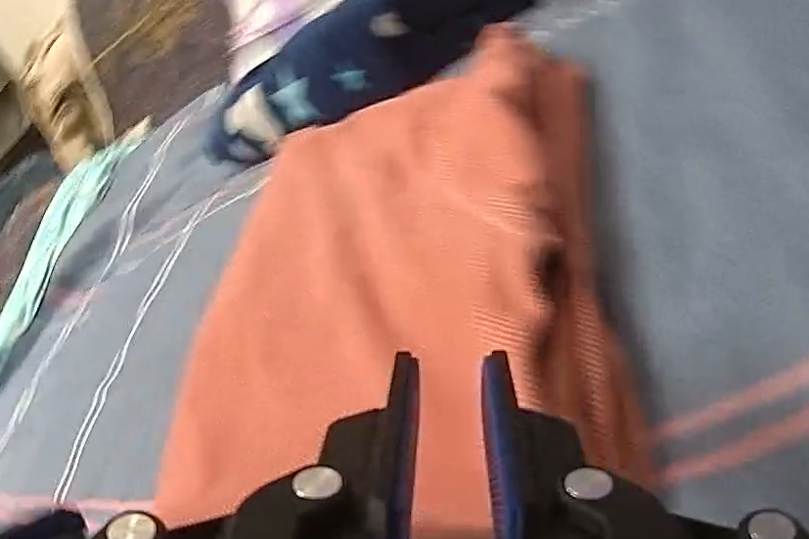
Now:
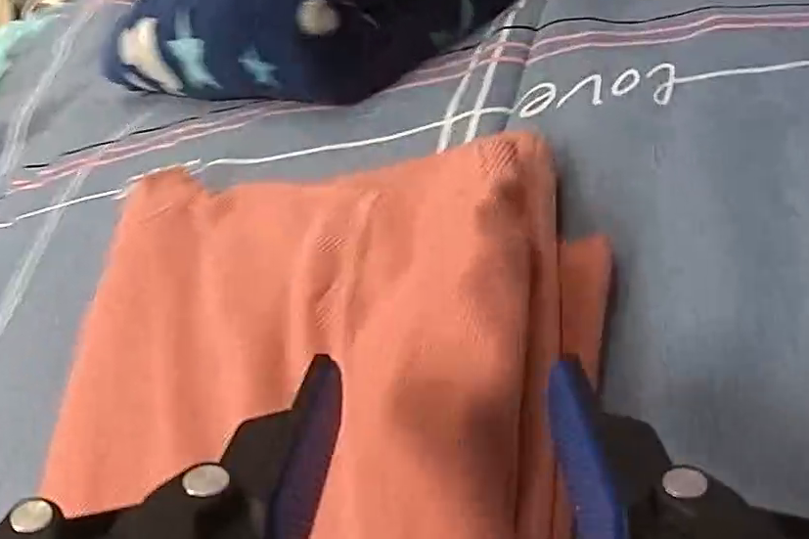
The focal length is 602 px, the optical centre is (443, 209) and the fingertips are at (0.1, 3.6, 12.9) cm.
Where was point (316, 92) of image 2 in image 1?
[396, 78]
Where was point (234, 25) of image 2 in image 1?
[325, 55]
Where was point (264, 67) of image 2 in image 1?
[354, 74]
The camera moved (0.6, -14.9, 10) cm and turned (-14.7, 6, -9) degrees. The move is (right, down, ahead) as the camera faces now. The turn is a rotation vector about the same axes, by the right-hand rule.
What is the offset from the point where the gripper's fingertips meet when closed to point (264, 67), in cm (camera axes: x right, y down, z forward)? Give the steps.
Match in image 1: (354, 74)
Lens distortion: small
Without the rotation = (354, 74) rotated by (14.7, -6, 9) degrees = (314, -126)
Disparity in y = -126 − 67 = -193 px
Pixels from centre = -126 − 209 = -335 px
Depth = (focal length × move down − pixels from centre × move ahead) / disparity = (602 × (-14.9) − (-335) × 10) / (-193) = (-8969.8 − (-3350)) / (-193) = -5619.8 / (-193) = 29.1 cm
Right of the camera ≈ -9.1 cm
Down from the camera ≈ -7.2 cm
Offset = (right, down, depth) − fingertips = (-9.1, -7.2, 29.1) − (0.1, 3.6, 12.9) = (-9.2, -10.8, 16.2) cm
Between the fingers? no
